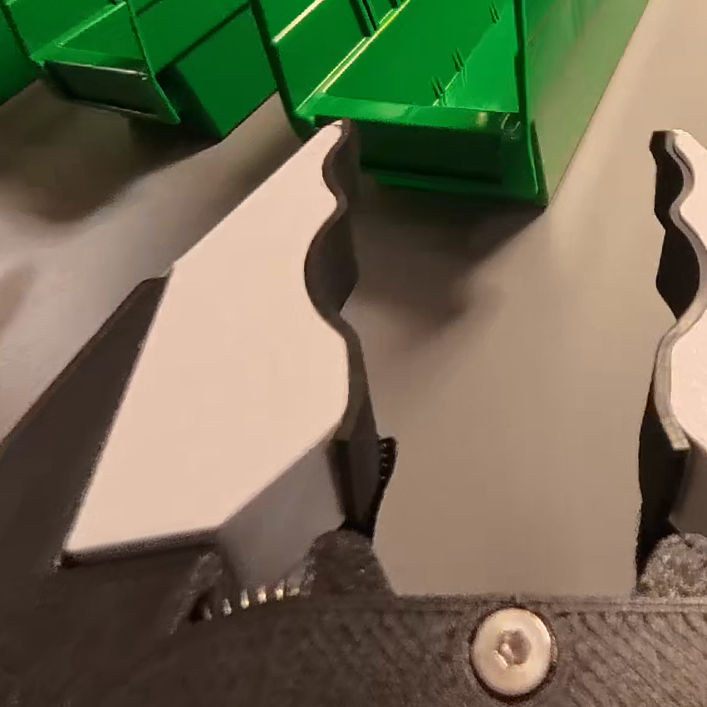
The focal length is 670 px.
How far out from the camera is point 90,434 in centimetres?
8.2

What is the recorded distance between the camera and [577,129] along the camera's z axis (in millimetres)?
247

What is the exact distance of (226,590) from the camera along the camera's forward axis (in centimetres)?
7.4

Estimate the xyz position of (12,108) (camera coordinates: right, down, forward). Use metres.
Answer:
(-0.205, -0.158, 0.450)

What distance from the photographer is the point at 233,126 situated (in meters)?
0.348

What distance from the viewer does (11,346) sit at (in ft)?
1.006

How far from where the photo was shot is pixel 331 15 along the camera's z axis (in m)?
0.243

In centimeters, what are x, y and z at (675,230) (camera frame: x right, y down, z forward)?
(4.9, -1.8, 9.4)

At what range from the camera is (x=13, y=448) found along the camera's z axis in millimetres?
82

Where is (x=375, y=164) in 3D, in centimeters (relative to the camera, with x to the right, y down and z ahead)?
(0.9, -7.4, 25.4)

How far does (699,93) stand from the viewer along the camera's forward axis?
0.806 feet

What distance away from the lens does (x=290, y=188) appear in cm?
11.1
